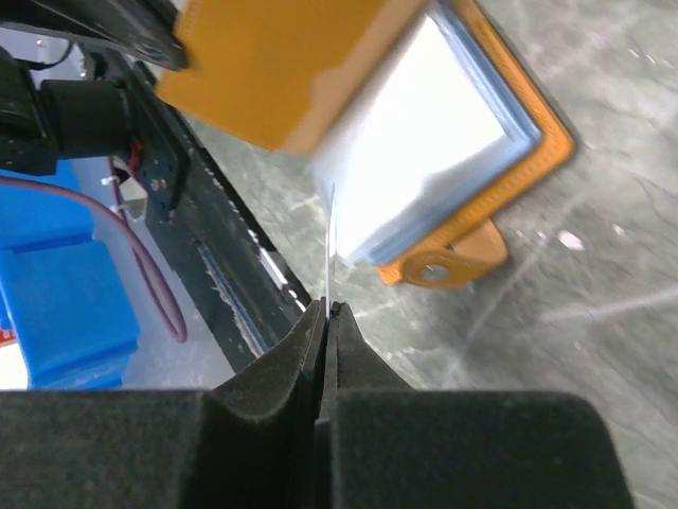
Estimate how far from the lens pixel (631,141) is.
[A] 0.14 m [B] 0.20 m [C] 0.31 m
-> A
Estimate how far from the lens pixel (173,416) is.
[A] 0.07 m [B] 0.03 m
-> B
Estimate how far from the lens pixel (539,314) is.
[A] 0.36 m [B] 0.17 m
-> B
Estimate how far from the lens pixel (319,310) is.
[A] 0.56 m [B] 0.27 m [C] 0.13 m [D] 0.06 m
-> C
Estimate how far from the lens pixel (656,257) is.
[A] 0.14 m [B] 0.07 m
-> A
